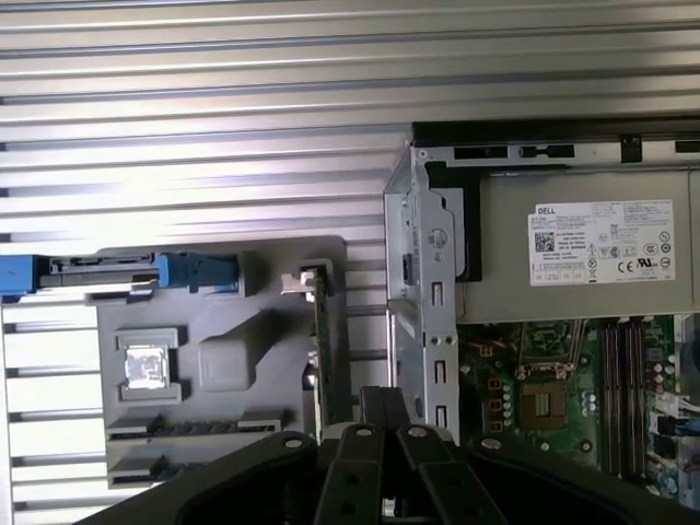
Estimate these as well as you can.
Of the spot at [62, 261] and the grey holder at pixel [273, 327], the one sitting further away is the grey holder at pixel [273, 327].
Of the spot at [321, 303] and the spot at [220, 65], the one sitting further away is the spot at [220, 65].
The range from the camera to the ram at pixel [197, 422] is three hundred seventy-three millimetres.
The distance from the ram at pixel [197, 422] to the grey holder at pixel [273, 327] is one hundred eight millimetres.
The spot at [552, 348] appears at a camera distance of three hundred sixty-eight millimetres.
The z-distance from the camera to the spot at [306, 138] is three hundred seventy-seven millimetres.
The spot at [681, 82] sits three hundred seventy-two millimetres from the camera.
